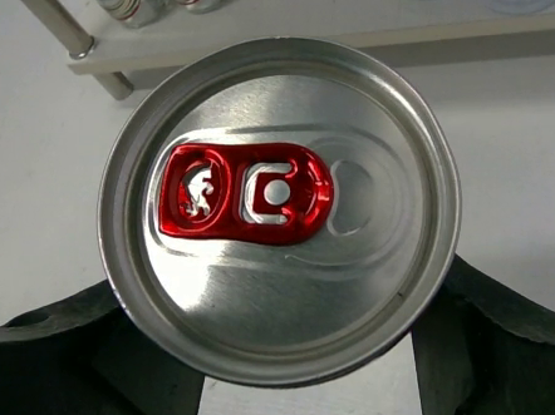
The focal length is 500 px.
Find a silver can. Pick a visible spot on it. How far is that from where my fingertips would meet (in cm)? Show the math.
Where the fingertips would meet: pixel (313, 234), depth ≈ 14.9 cm
Silver can: pixel (279, 194), depth ≈ 7.3 cm
Forward = object depth − fingertip depth = 7.3 − 14.9 = -7.6 cm
Right of the fingertips ≈ -0.2 cm
Down from the fingertips ≈ -1.5 cm
Straight-line distance = √(forward² + right² + down²) = √((-7.6)² + (-0.2)² + (-1.5)²) = 7.7 cm
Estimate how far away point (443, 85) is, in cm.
42.0
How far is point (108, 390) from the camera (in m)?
0.074
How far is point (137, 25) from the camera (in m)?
0.458
